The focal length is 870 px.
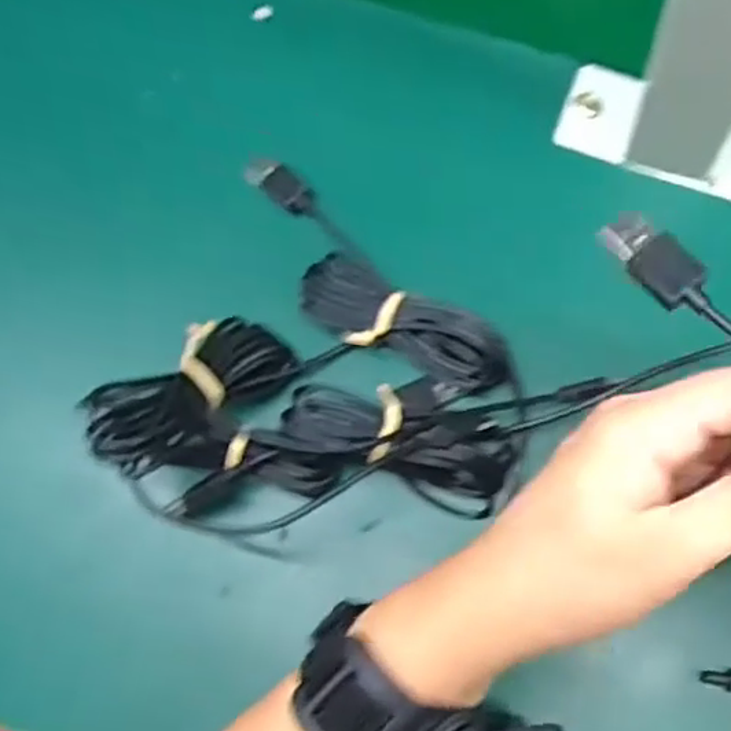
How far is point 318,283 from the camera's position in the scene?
1.204ft

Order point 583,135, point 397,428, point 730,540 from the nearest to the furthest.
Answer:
1. point 730,540
2. point 397,428
3. point 583,135

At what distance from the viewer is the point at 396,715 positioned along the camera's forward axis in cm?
24.8

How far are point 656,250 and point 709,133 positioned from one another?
0.432 feet

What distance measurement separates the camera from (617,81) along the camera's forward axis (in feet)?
1.288

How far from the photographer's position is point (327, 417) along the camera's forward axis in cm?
34.2

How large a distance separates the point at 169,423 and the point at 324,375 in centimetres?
6.3

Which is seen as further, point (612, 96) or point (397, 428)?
point (612, 96)

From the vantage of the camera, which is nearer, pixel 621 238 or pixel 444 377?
pixel 621 238

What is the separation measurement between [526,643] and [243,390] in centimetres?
17.0

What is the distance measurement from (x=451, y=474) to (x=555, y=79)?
0.200m

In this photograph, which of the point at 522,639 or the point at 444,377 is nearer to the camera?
the point at 522,639

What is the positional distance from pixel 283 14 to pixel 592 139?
0.498 feet

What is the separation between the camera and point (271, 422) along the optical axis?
1.118ft

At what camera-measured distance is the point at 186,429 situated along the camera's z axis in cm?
33.6

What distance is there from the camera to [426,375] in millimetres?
360

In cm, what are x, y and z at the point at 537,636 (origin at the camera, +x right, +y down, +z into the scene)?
(4.8, 7.6, 23.2)

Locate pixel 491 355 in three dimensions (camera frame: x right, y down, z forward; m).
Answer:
(0.052, -0.004, 0.353)

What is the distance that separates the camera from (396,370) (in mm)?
365

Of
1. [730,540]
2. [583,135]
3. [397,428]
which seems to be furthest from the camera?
[583,135]

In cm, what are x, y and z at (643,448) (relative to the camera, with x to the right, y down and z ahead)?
(7.7, 2.3, 23.2)

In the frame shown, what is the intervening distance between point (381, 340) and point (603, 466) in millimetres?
144

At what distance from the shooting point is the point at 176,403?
13.53 inches
